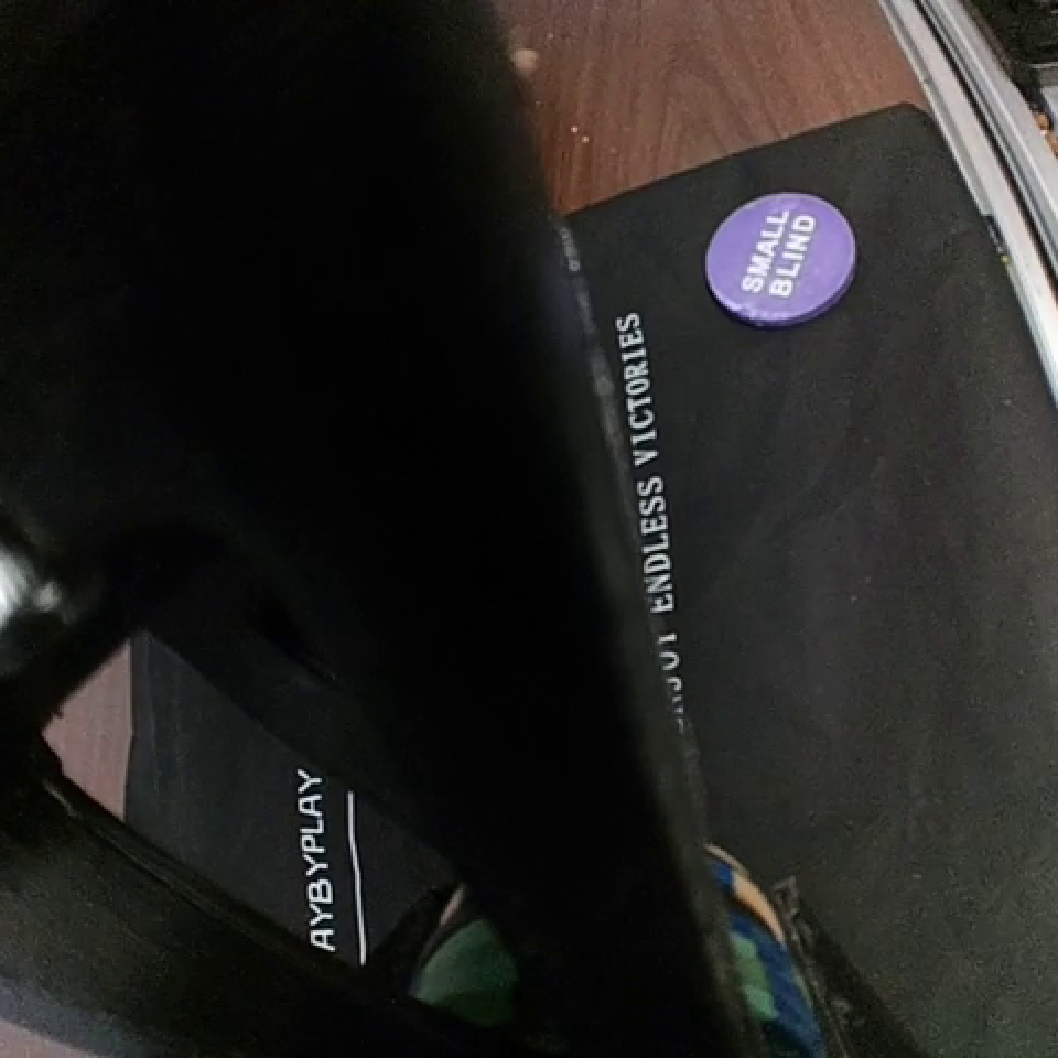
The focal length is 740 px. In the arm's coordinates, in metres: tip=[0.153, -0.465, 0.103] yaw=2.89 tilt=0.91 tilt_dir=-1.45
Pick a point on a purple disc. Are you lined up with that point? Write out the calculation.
Purple disc: pixel (783, 254)
Going straight down, the gripper lands at: (607, 930)
Gap right in the image ≈ 0.024 m
Gap up in the image ≈ 0.181 m
Image right, in the arm's axes = (cos(yaw), sin(yaw)) = (cos(2.89), sin(2.89)) = (-0.969, 0.249)
Image up, in the arm's axes = (-sin(yaw), cos(yaw)) = (-0.249, -0.969)
Move = gap right · image right + gap up · image up = 0.024 · (-0.969, 0.249) + 0.181 · (-0.249, -0.969) = (-0.068, -0.169) m
Target = tip + move = (0.153, -0.465) + (-0.068, -0.169) = (0.085, -0.634) m
Length of the move = √((-0.068)² + (-0.169)²) = 0.182 m
Lined up (within 0.02 m)? 0.182 ≥ 0.02, so no
